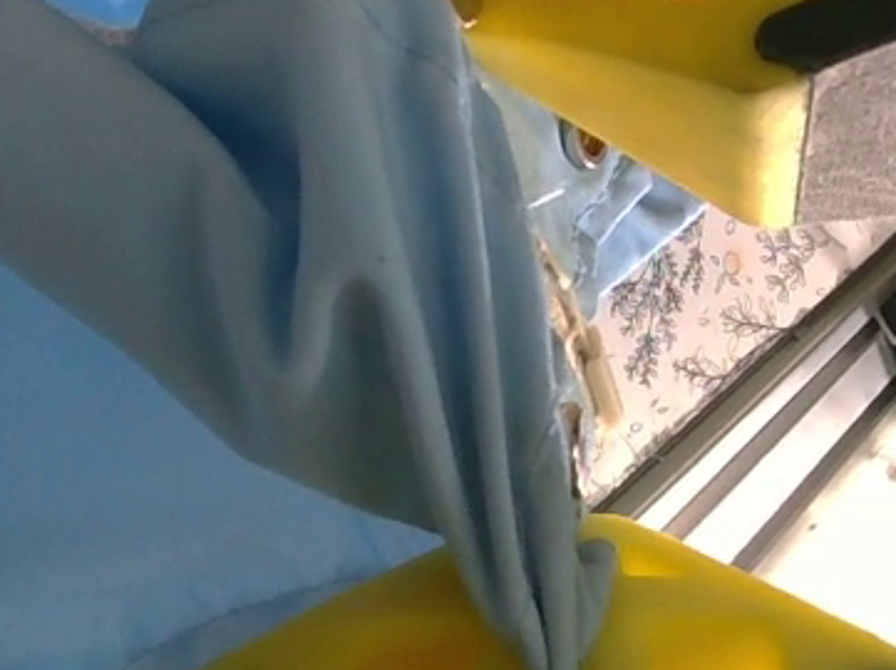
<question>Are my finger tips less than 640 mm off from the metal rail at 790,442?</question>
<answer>yes</answer>
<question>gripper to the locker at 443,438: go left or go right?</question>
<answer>can't see any locker</answer>
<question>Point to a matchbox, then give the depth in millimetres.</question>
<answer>no matchbox visible</answer>
